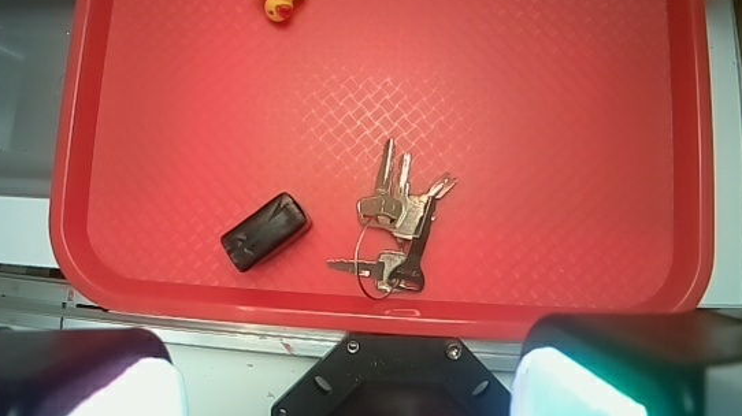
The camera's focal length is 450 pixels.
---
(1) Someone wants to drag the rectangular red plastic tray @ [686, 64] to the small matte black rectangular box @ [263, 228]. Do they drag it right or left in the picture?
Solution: Left
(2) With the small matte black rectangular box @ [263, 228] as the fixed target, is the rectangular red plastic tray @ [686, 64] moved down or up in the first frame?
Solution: Down
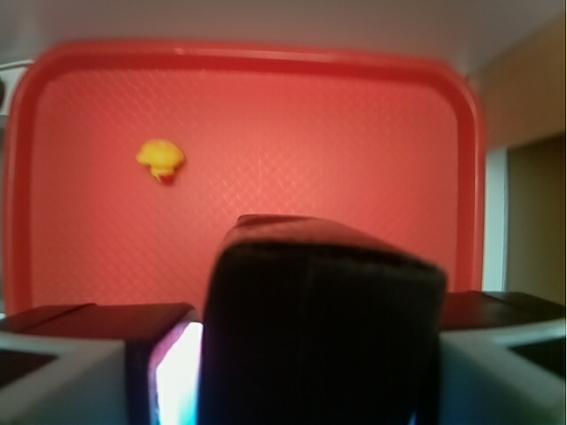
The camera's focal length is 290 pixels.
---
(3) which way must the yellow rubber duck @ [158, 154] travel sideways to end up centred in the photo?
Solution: Right
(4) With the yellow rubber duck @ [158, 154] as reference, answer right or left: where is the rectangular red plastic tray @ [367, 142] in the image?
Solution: Right
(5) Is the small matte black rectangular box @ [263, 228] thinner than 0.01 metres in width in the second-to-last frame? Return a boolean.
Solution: False
